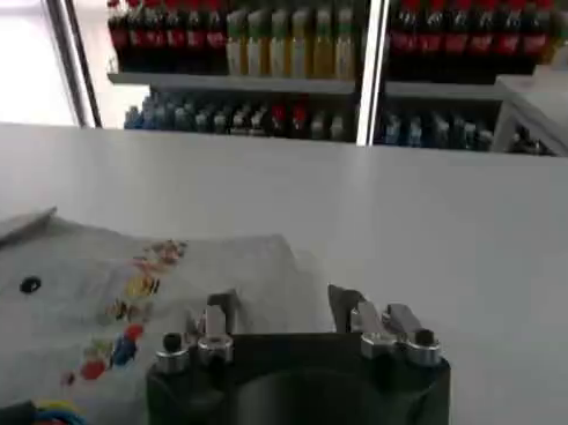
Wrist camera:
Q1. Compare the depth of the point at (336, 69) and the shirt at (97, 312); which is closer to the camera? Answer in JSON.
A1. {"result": "shirt at (97, 312)"}

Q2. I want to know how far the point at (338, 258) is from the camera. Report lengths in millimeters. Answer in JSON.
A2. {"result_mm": 347}

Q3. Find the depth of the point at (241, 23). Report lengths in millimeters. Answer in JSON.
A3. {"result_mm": 1257}

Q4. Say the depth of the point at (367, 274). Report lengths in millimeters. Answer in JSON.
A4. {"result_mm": 330}

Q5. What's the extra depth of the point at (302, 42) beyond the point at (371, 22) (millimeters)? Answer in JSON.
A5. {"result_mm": 174}

